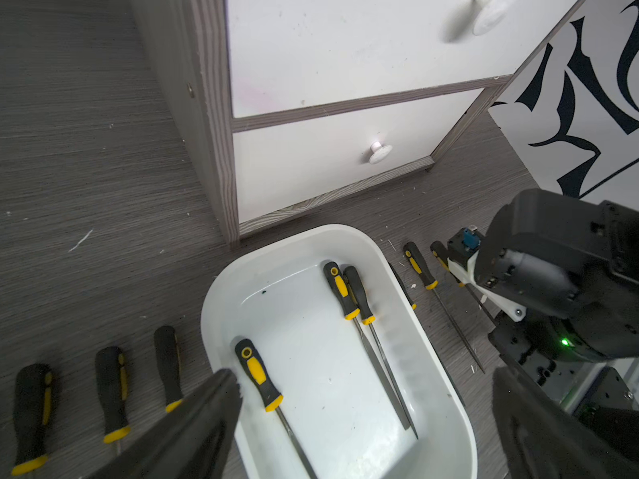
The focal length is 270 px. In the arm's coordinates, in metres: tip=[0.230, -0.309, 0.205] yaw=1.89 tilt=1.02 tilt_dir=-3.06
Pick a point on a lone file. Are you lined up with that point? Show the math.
Lone file: at (258, 375)
Where the gripper would land if lowered straight down: (287, 389)
Offset right in the picture ≈ -0.028 m
Offset up in the picture ≈ 0.009 m
Picture right, in the arm's axes = (cos(yaw), sin(yaw)) = (cos(1.89), sin(1.89)) = (-0.314, 0.949)
Picture up, in the arm's axes = (-sin(yaw), cos(yaw)) = (-0.949, -0.314)
Move = offset right · picture right + offset up · picture up = -0.028 · (-0.314, 0.949) + 0.009 · (-0.949, -0.314) = (0.000, -0.029) m
Target = tip + move = (0.230, -0.309) + (0.000, -0.029) = (0.230, -0.338) m
Length of the move = √(0.000² + (-0.029)²) = 0.029 m
Lined up (within 0.02 m)? 0.029 ≥ 0.02, so no
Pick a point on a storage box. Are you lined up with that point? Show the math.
Storage box: at (209, 317)
Where the gripper would land if lowered straight down: (287, 389)
Offset right in the picture ≈ -0.069 m
Offset up in the picture ≈ 0.043 m
Picture right, in the arm's axes = (cos(yaw), sin(yaw)) = (cos(1.89), sin(1.89)) = (-0.314, 0.949)
Picture up, in the arm's axes = (-sin(yaw), cos(yaw)) = (-0.949, -0.314)
Move = offset right · picture right + offset up · picture up = -0.069 · (-0.314, 0.949) + 0.043 · (-0.949, -0.314) = (-0.019, -0.079) m
Target = tip + move = (0.230, -0.309) + (-0.019, -0.079) = (0.211, -0.388) m
Length of the move = √((-0.019)² + (-0.079)²) = 0.081 m
Lined up (within 0.02 m)? 0.081 ≥ 0.02, so no
